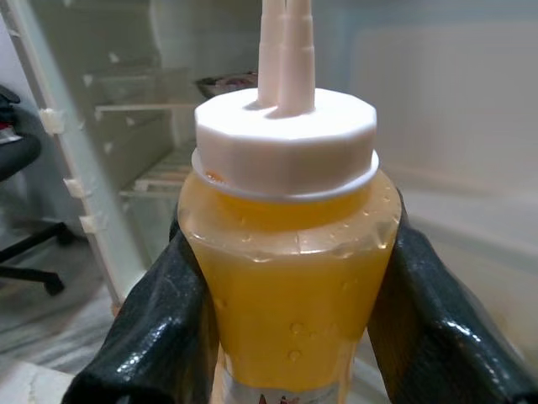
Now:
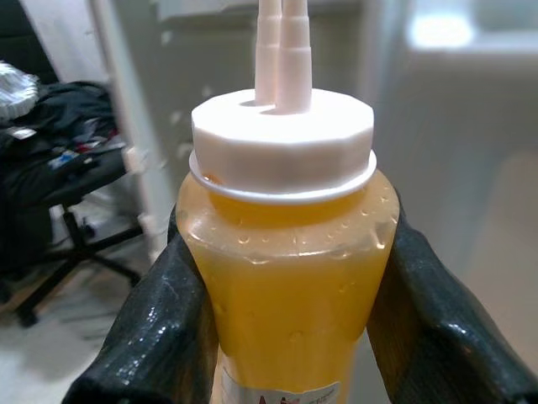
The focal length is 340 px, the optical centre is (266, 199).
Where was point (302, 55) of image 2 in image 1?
moved
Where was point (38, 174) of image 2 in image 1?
out of view
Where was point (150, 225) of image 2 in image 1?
[77, 187]
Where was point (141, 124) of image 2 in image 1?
[55, 83]
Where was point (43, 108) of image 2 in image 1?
out of view
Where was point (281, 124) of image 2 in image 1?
on the gripper
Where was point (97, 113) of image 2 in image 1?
out of view
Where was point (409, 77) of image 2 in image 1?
out of view
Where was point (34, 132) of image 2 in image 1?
out of view
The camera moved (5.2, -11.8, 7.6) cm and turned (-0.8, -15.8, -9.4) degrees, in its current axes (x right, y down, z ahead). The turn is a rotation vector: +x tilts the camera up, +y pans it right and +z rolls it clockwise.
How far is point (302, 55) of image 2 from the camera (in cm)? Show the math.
Match in image 1: it moved, so can't triangulate
Estimated depth ≈ 5.8 cm
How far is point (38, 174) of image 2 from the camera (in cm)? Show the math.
Match in image 1: out of view, so can't triangulate
Estimated depth ≈ 87.0 cm
